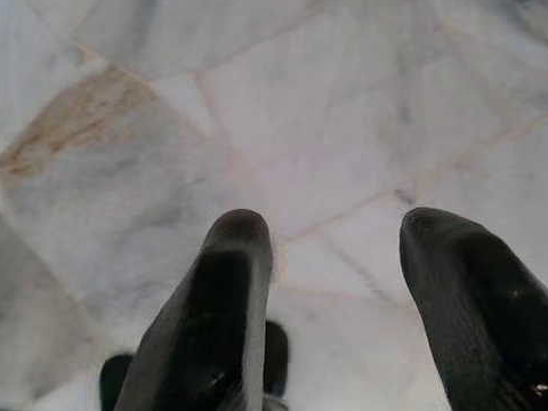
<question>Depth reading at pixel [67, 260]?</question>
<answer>72.9 cm</answer>
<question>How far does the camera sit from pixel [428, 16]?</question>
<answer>73.1 cm</answer>
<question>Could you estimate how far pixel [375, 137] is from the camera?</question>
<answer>69.7 cm</answer>
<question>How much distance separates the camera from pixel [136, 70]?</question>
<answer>78.4 cm</answer>
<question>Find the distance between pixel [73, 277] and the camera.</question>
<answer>72.2 cm</answer>
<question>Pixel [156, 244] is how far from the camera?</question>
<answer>71.3 cm</answer>
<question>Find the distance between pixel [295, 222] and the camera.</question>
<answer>69.3 cm</answer>
